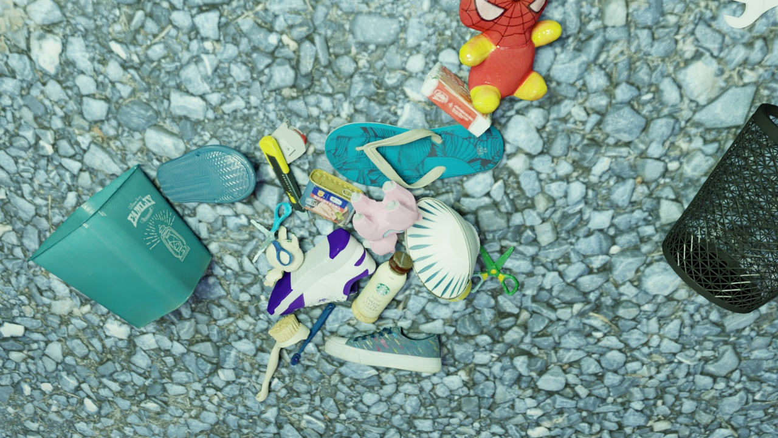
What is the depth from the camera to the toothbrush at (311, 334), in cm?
115.0
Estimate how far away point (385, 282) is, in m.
1.004
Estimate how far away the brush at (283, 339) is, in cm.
118.0
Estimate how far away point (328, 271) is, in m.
0.999
